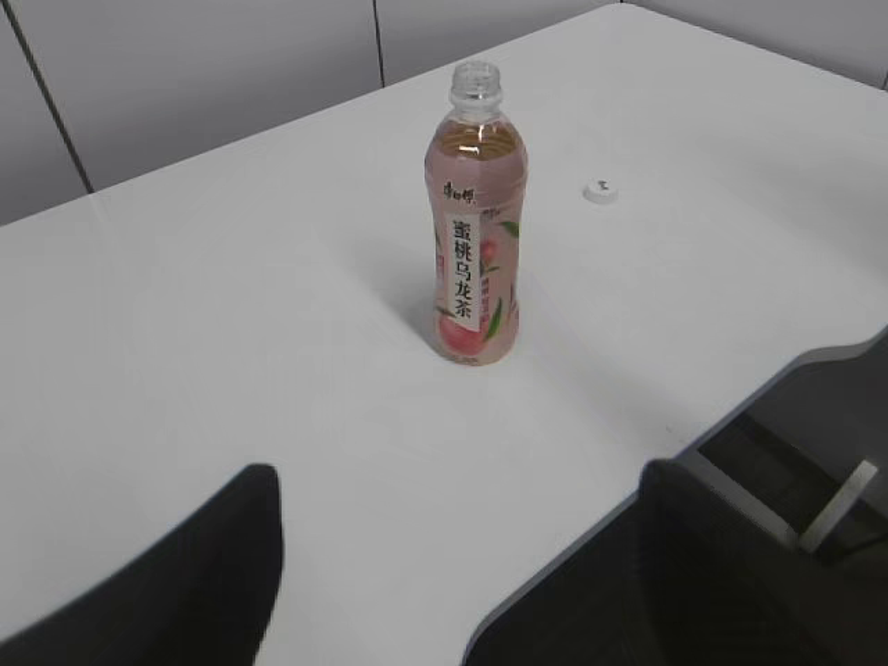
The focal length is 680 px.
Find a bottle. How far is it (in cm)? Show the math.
Pixel: (476, 158)
Opposite edges: (433, 212), (519, 212)
Apparent size = 519 - 433 = 86 px
Physical size ≈ 5.3 cm
Depth = focal length × physical size / apparent size = 680 × 5.3 / 86 = 41.9 cm
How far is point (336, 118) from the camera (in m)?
0.794
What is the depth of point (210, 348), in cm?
52.5
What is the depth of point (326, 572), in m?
0.390
